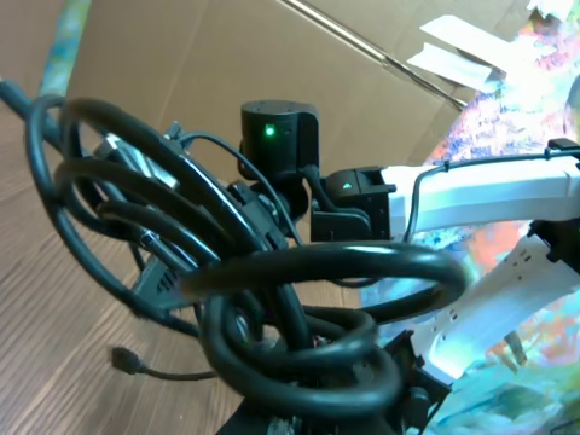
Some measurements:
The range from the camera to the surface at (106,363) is 46.2 centimeters.
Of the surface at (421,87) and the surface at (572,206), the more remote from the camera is the surface at (421,87).
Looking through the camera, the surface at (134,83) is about 90.4 centimeters away.
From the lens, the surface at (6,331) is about 43.8 centimeters away.
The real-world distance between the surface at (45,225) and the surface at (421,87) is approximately 75.7 centimeters.
